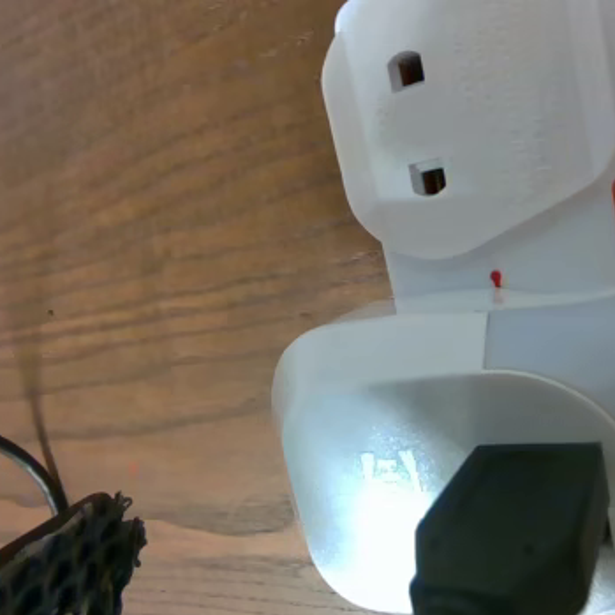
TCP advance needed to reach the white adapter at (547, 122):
0.024 meters
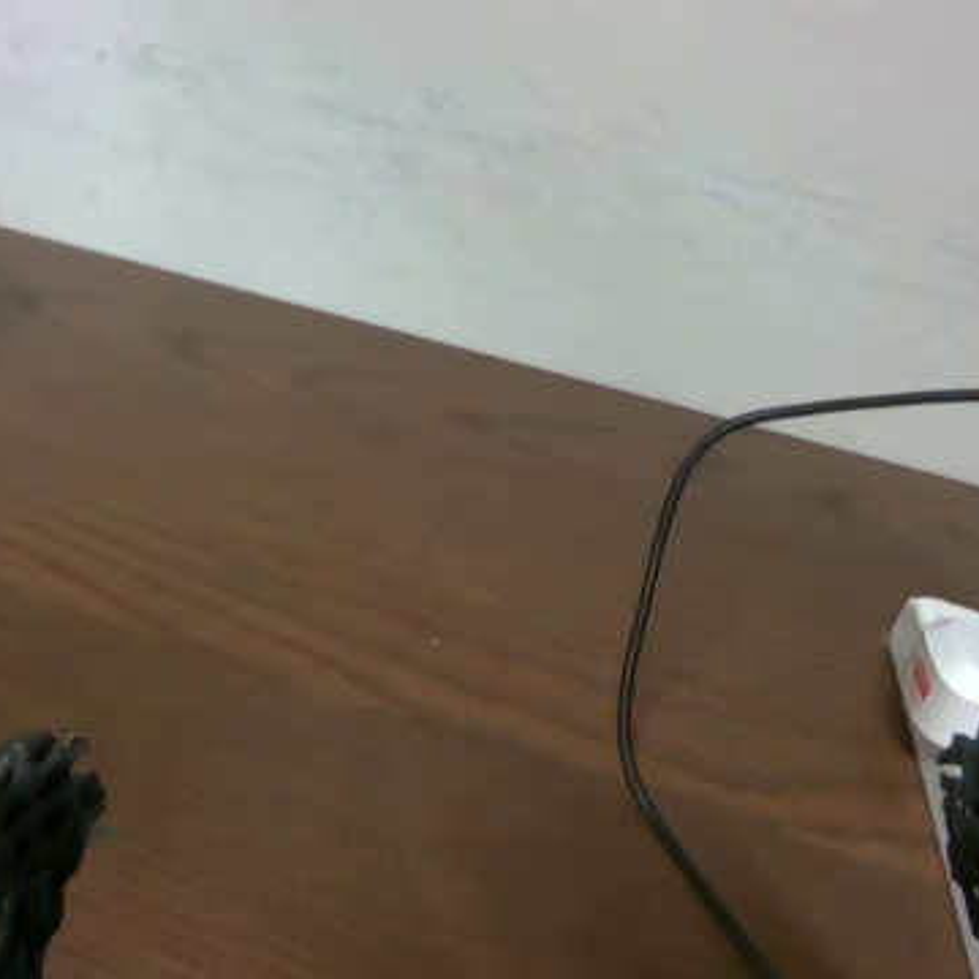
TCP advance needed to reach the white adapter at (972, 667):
0.195 meters
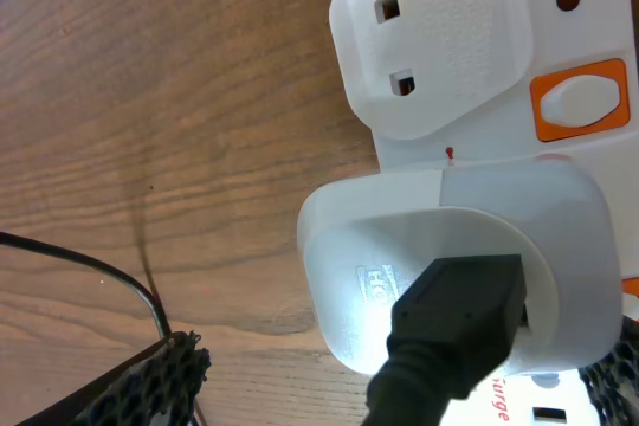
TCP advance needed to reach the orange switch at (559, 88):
0.020 meters
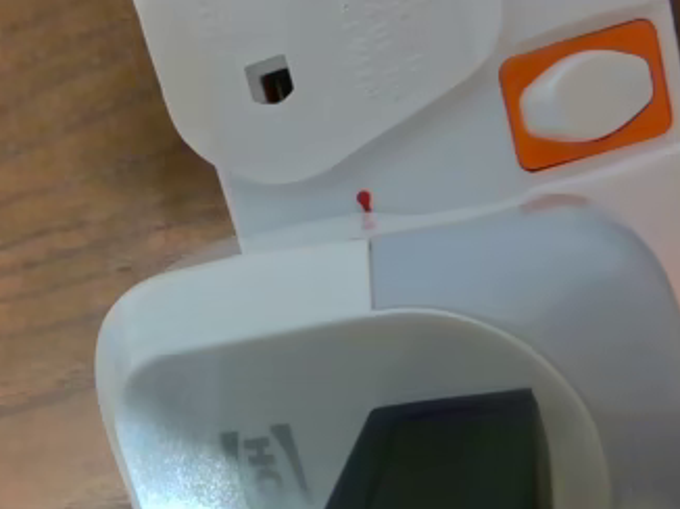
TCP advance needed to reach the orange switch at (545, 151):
0.016 meters
